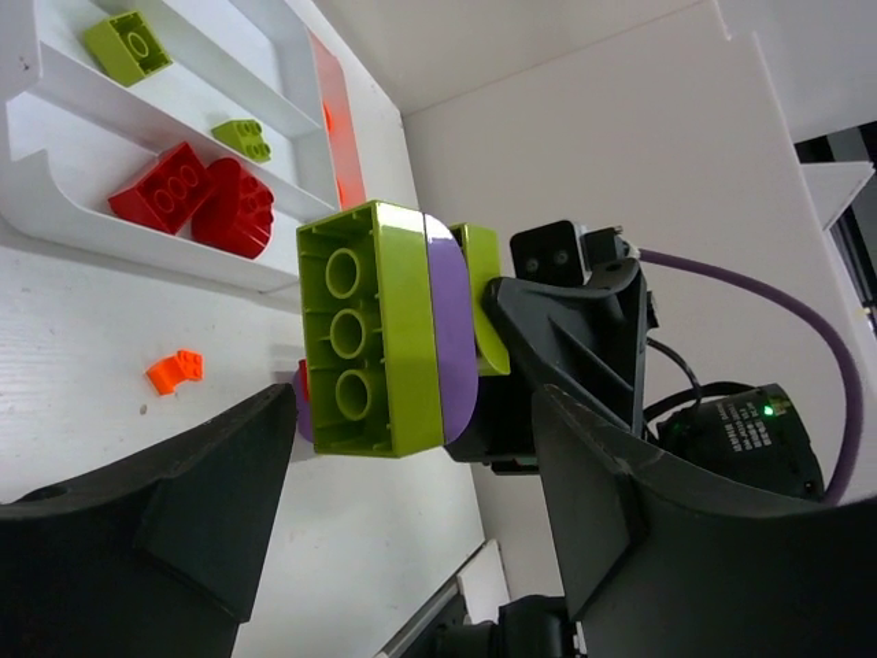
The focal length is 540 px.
side offset the lime green brick at pixel <124, 41> = Left by 17.1 cm.
required lateral move for the white tray at pixel <80, 133> = Left.
gripper advance to level with the white tray at pixel <80, 133> = 17.6 cm.
